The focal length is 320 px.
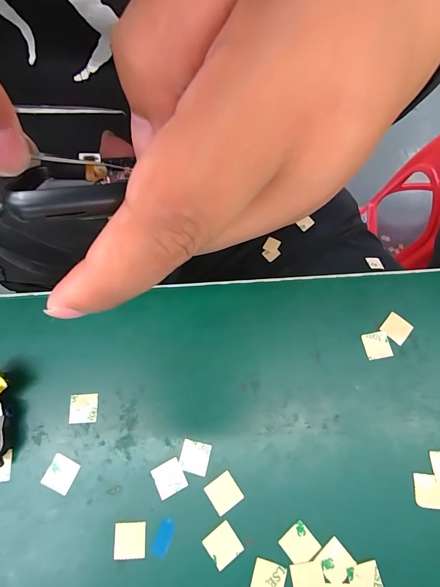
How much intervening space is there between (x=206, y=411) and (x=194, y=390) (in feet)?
0.04

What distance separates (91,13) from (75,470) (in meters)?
0.21

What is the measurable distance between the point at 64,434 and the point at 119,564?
0.07 m

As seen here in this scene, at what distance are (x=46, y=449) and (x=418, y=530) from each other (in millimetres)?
197

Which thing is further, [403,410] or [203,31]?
[403,410]

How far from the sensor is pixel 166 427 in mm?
175

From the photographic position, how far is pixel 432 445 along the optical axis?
0.563ft

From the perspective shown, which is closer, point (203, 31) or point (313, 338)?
point (203, 31)

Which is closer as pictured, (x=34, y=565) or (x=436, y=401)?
(x=34, y=565)

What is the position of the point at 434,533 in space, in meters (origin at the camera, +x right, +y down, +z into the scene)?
(0.108, 0.121, 0.159)

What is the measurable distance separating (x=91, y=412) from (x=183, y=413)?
0.169 ft

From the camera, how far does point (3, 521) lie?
16.1 centimetres

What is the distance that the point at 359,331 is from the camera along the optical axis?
0.627 ft

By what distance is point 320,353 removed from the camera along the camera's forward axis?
0.19 meters

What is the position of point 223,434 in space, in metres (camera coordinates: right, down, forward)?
(0.002, 0.078, 0.173)

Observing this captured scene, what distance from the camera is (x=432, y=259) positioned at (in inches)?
18.38

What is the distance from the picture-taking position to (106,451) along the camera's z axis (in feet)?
0.56

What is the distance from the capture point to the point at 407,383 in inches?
7.10

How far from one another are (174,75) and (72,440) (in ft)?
0.59

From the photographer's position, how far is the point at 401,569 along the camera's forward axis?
15.3 centimetres

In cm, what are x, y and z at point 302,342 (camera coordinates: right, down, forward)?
(5.0, 2.9, 18.9)

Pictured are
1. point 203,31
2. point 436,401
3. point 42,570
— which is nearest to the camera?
point 203,31

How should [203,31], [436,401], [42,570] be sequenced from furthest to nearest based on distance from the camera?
[436,401], [42,570], [203,31]
